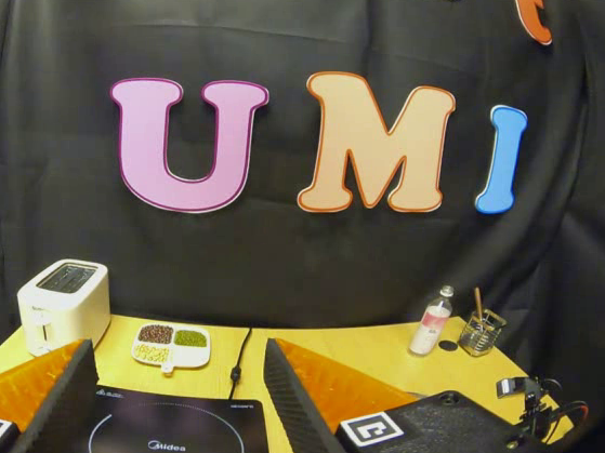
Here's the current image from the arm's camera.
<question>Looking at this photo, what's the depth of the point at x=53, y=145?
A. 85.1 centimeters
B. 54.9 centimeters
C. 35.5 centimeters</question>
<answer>B.</answer>
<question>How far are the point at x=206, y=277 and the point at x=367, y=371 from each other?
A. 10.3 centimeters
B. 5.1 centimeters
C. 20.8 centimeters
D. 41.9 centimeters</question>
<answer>D.</answer>
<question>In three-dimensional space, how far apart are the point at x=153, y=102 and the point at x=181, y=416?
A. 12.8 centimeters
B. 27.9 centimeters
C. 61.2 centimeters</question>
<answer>C.</answer>
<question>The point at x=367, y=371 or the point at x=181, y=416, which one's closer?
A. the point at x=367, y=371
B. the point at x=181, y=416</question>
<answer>B.</answer>
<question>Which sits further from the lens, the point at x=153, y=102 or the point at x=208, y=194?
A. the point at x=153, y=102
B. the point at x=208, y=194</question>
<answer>B.</answer>
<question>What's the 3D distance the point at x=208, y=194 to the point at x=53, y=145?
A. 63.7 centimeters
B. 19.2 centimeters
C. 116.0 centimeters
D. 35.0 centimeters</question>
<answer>D.</answer>
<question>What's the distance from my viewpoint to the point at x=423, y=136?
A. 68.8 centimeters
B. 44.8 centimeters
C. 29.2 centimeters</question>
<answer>A.</answer>
